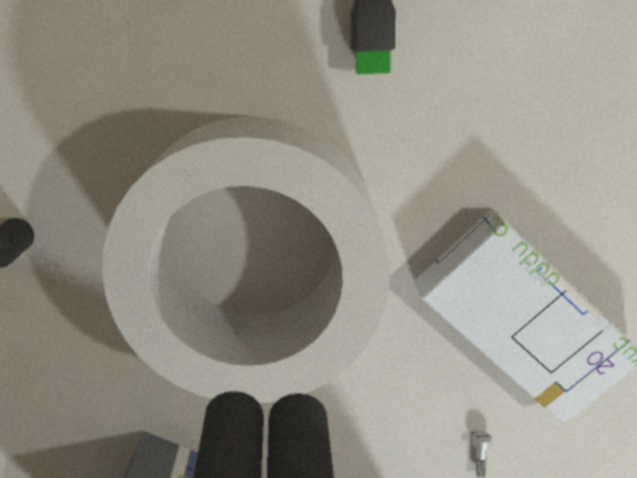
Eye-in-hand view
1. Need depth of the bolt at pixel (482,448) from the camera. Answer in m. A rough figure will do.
Approximately 0.33 m
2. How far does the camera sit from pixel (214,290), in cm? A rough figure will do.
Approximately 31 cm
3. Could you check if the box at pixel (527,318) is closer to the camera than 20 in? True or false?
True
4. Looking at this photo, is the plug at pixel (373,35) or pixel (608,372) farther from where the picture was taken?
Pixel (608,372)
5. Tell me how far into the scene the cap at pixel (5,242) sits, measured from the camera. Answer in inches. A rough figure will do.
Approximately 11 in
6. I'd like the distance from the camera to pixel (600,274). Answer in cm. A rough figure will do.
Approximately 31 cm
